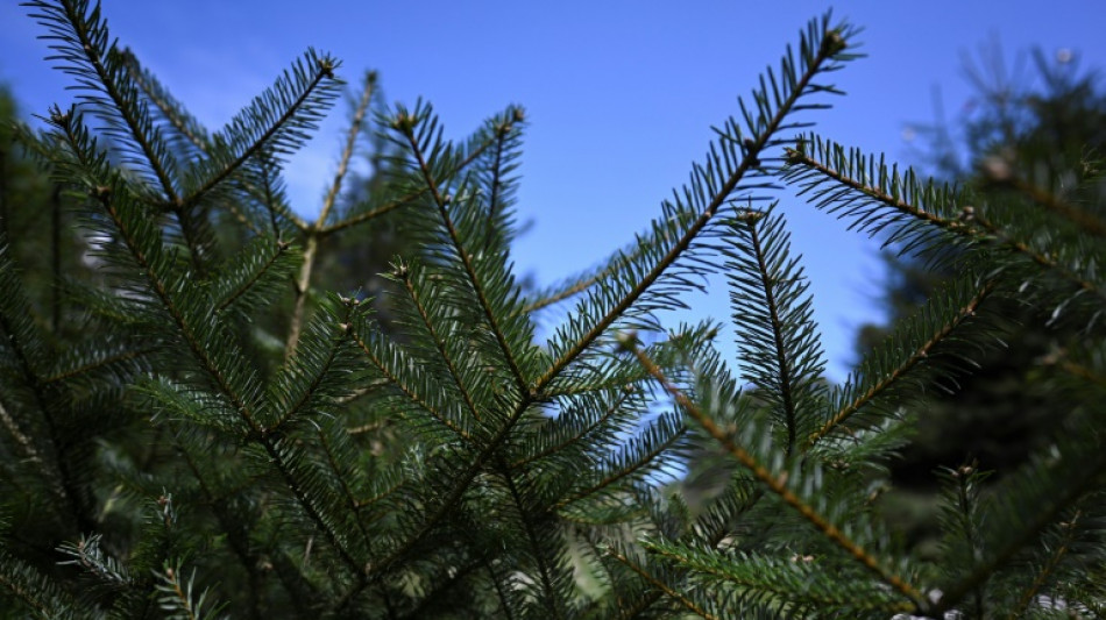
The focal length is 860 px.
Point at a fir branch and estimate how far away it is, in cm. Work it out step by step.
Position in the image: (183, 325)
Edge pixels: (57, 115), (354, 572)
Span in pixels = sqrt((354 - 57)^2 + (572 - 115)^2) = 545 px
Physical span ≈ 31.0 cm
Distance from the camera = focal length * physical span / span in pixels = 860 * 31.0 / 545 = 48.9 cm
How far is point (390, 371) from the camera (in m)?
0.49
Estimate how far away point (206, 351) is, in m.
0.49
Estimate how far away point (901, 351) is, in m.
0.49
